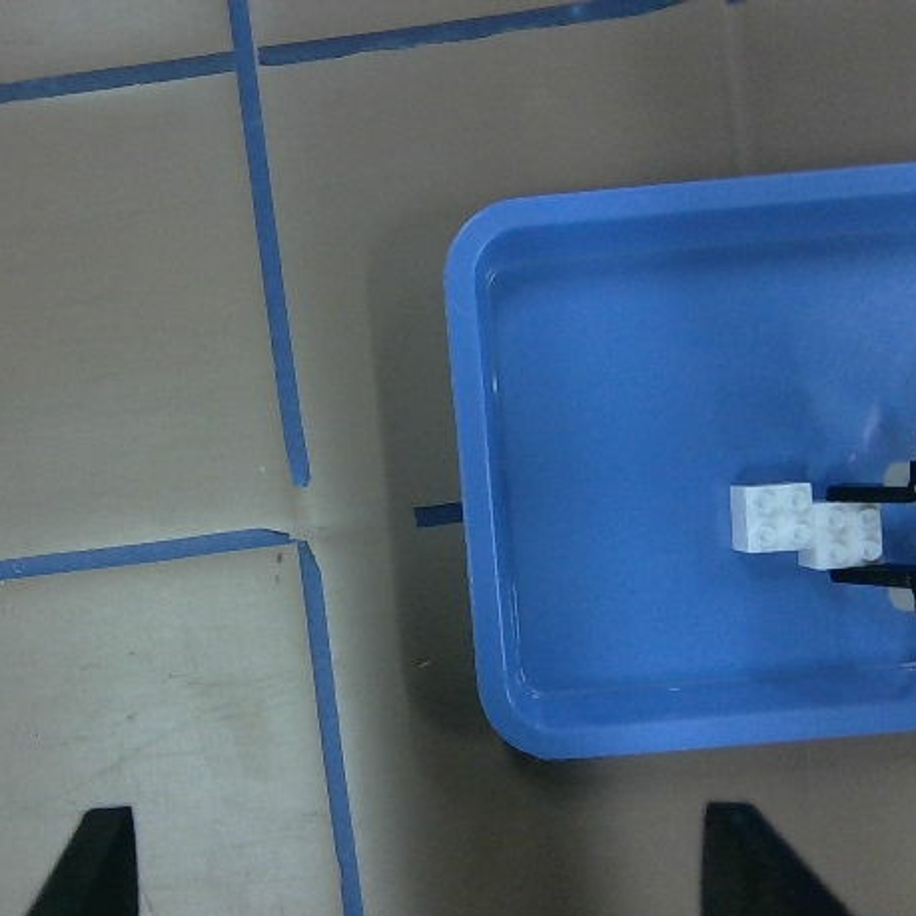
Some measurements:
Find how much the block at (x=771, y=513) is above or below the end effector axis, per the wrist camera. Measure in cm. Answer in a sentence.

Relative to where the jaws point in the wrist view, the block at (x=771, y=513) is 1.2 cm up.

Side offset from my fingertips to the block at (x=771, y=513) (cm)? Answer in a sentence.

To be in line with the block at (x=771, y=513), the fingertips should slide 18.8 cm to the right.

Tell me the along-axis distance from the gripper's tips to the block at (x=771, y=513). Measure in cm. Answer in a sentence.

In the pointing direction, the distance still to close between the jaws and the block at (x=771, y=513) is 28.5 cm.

